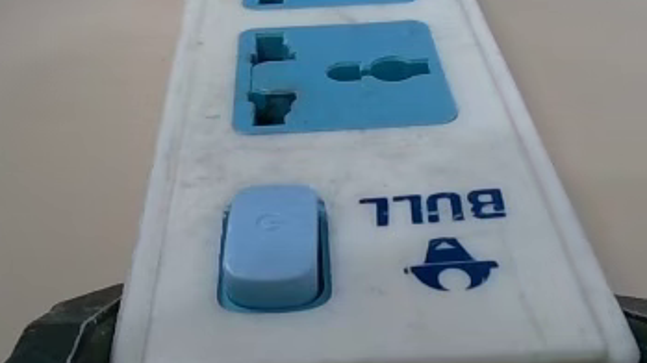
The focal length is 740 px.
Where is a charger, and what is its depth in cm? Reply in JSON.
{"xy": [373, 330], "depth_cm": 7.3}
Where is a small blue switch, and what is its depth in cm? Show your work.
Pixel: (269, 267)
Endpoints: (223, 248), (319, 248)
Apparent span = 319 - 223 = 96 px
Real span ≈ 1.0 cm
Distance = focal length × real span / apparent span = 740 × 1.0 / 96 = 7.7 cm
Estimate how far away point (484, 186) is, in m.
0.089
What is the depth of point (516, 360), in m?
0.070
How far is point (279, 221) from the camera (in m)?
0.080
